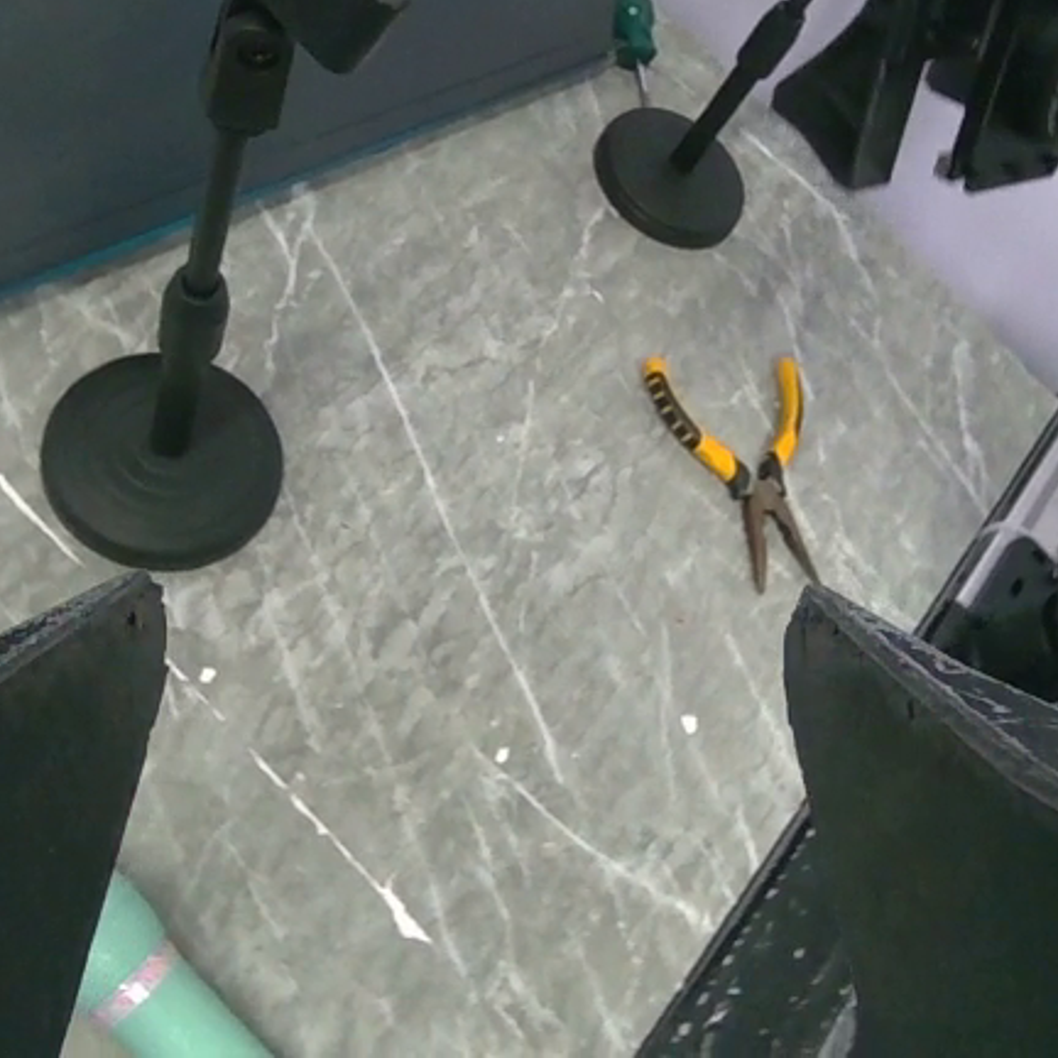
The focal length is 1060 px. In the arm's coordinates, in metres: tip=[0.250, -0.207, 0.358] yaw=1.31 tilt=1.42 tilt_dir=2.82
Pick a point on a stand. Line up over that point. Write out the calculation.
Stand: pixel (162, 444)
Where the gripper would land: (203, 913)
Error right in the picture: about -0.051 m
Error up in the picture: about 0.190 m
Picture right, in the arm's axes = (cos(yaw), sin(yaw)) = (cos(1.31), sin(1.31)) = (0.258, 0.966)
Picture up, in the arm's axes = (-sin(yaw), cos(yaw)) = (-0.966, 0.258)
Move = error right * picture right + error up * picture up = -0.051 * (0.258, 0.966) + 0.190 * (-0.966, 0.258) = (-0.197, 0.000) m
New position = tip + move = (0.250, -0.207) + (-0.197, 0.000) = (0.053, -0.207) m
Distance to move = sqrt((-0.197)^2 + 0.000^2) = 0.197 m
Already lined up (within 0.02 m)? 0.197 >= 0.02, so no
